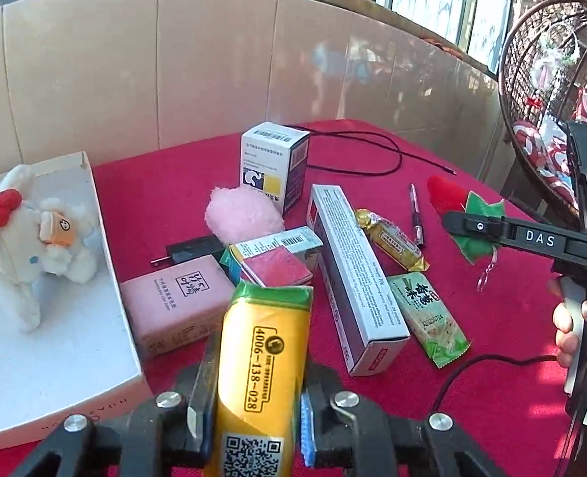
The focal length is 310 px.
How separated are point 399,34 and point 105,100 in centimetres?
68.1

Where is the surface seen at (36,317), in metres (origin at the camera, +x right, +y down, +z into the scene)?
(-0.180, 0.054, 0.162)

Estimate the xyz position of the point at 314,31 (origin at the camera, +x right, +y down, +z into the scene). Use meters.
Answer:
(0.049, -0.373, 0.479)

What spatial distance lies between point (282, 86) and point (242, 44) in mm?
116

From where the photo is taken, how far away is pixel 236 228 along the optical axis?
0.785 ft

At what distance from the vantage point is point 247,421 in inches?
2.99

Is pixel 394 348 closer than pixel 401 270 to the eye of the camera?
Yes

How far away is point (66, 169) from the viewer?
293mm

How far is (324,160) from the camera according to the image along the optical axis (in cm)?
45.1

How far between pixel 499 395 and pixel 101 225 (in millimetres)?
341

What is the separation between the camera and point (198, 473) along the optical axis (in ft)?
0.419

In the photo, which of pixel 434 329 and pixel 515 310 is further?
pixel 515 310

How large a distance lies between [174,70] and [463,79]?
116.1 centimetres

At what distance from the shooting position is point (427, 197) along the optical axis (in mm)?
417

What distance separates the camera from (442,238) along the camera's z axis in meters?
0.341

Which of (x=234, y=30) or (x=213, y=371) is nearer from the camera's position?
(x=213, y=371)

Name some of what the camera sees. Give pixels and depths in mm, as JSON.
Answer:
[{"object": "plush bunny", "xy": [31, 239], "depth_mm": 159}, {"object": "long sealant box", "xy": [355, 268], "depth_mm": 213}, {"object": "red tablecloth", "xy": [489, 396], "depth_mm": 188}, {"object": "pink pack", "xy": [179, 305], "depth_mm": 182}, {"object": "yellow tissue pack", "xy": [260, 387], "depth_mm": 81}]

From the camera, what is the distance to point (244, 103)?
476mm
